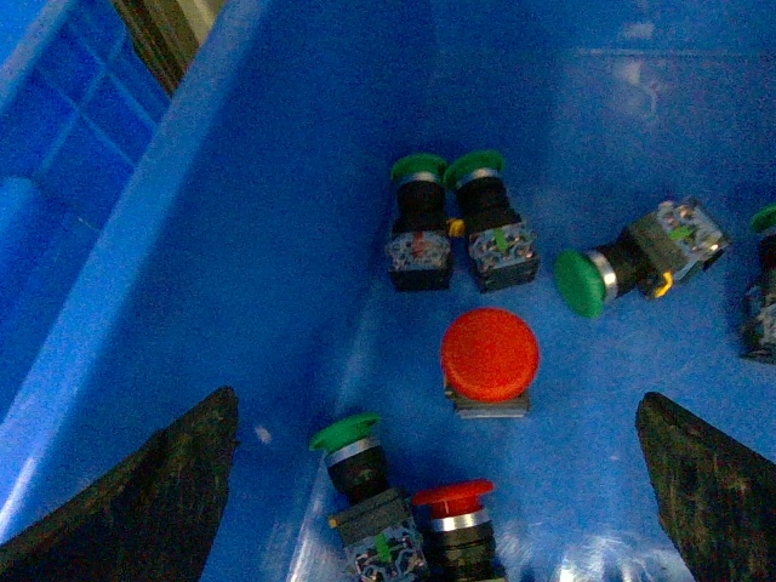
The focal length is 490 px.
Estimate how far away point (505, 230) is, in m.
0.268
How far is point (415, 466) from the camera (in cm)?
24.9
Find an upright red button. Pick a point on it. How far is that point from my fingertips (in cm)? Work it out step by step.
Where the fingertips would meet: pixel (430, 399), depth ≈ 10.2 cm
Upright red button: pixel (488, 355), depth ≈ 19.8 cm
Ahead = object depth − fingertip depth = 19.8 − 10.2 = 9.6 cm
Right of the fingertips ≈ 3.2 cm
Down from the fingertips ≈ 0.2 cm
Straight-line distance = √(ahead² + right² + down²) = √(9.6² + 3.2² + 0.2²) = 10.1 cm
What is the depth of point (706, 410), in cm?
23.8
